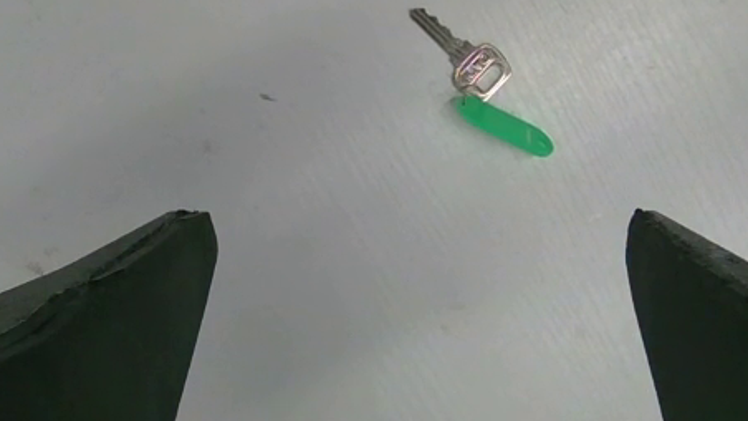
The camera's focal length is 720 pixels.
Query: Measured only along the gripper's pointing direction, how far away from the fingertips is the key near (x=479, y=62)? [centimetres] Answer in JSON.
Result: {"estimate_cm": 15.8}
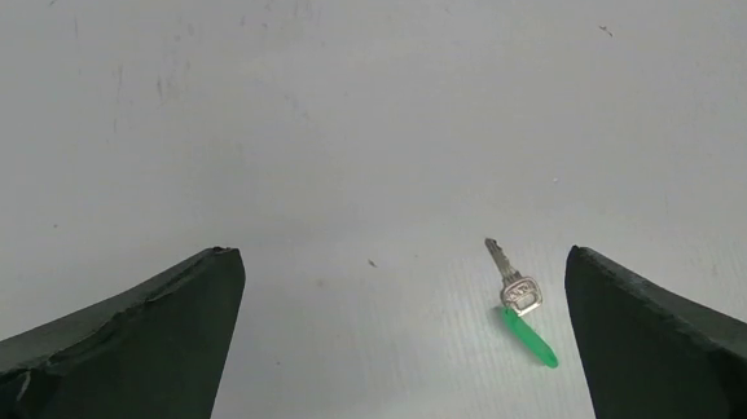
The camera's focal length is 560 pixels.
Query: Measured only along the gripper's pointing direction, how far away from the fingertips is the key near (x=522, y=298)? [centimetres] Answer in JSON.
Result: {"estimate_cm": 9.9}
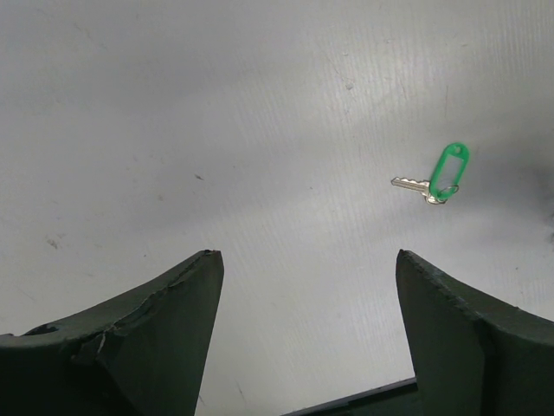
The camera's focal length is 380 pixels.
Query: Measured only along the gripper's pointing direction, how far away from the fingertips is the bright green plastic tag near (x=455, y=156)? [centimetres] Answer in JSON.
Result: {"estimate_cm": 15.4}
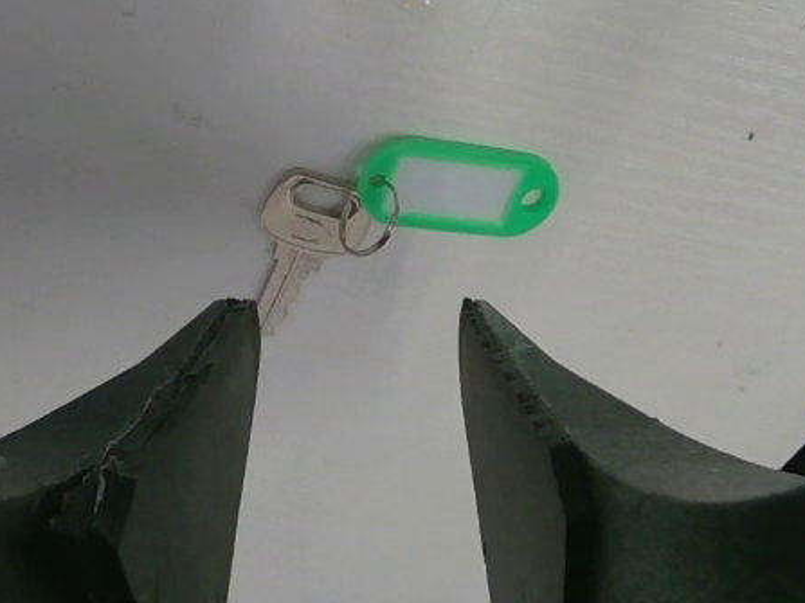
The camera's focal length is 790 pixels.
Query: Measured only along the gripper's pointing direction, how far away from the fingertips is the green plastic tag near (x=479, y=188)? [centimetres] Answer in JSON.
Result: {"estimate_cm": 4.2}
